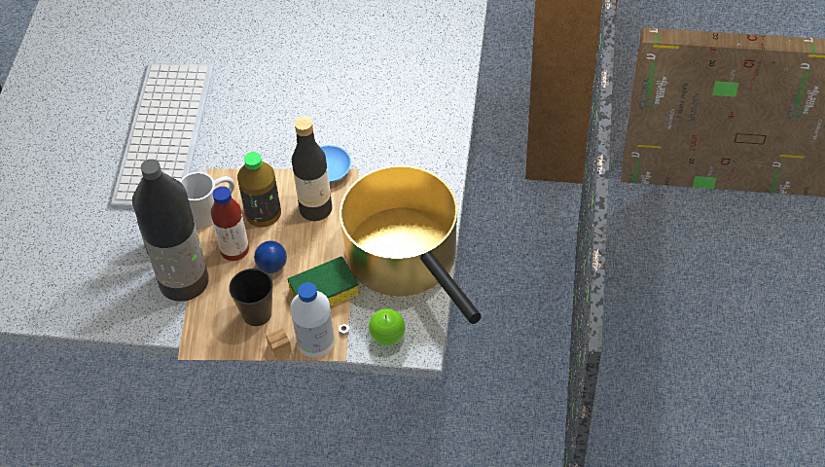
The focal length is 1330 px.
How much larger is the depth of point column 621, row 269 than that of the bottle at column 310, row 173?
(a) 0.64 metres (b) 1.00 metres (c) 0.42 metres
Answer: (b)
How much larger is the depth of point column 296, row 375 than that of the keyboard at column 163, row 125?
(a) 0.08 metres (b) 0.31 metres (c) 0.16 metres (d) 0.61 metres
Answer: (d)
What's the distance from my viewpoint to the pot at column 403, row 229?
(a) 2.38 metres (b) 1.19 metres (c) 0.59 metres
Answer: (a)
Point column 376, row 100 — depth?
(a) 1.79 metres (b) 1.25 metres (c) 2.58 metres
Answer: (c)
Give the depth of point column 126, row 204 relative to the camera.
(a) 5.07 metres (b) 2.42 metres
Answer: (b)
